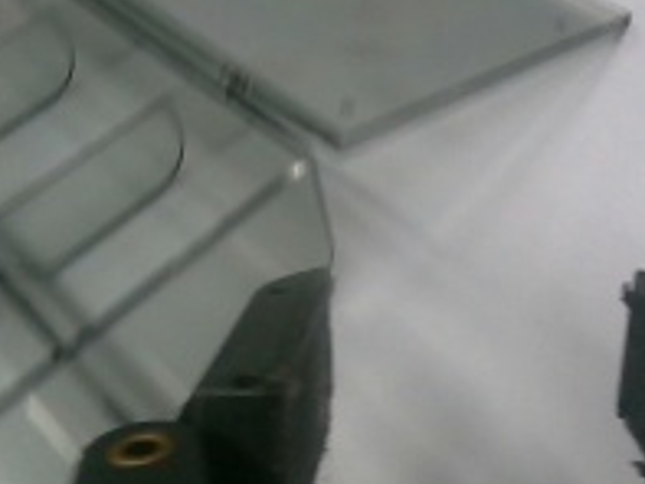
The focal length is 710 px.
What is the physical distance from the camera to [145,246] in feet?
0.643

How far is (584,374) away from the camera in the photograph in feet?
0.507

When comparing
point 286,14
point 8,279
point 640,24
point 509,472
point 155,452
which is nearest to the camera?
point 155,452

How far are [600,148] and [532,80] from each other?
0.034 m

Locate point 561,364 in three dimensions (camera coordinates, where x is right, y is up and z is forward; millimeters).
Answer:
(55, -28, 157)

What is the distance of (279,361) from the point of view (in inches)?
3.12

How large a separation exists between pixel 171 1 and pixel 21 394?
0.497 feet

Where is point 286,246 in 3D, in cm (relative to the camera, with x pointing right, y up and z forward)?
(-0.9, -0.2, 18.9)

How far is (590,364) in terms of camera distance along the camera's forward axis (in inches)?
6.13

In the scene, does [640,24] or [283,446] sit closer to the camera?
[283,446]

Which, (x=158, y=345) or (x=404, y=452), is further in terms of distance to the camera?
(x=158, y=345)

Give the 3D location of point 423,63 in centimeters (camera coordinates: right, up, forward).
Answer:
(3.2, 5.6, 22.5)

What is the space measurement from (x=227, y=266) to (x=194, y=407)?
0.374 ft

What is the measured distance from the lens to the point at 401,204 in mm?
193

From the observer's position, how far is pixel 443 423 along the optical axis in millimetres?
154

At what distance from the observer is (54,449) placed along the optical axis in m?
0.165

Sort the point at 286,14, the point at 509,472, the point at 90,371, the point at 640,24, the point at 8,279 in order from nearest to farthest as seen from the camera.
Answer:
the point at 509,472
the point at 90,371
the point at 8,279
the point at 640,24
the point at 286,14

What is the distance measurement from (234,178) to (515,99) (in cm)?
8.5

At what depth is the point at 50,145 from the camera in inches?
8.91

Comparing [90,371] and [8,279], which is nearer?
[90,371]

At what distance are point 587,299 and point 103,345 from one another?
0.388 feet

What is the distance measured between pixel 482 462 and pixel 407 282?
0.050 metres

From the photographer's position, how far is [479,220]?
18.5cm
